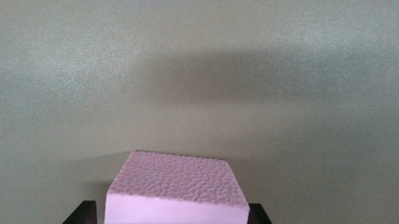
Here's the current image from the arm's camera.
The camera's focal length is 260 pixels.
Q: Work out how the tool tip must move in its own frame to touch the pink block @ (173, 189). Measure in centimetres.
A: 0.4 cm to the right, 3.5 cm up and 4.7 cm back
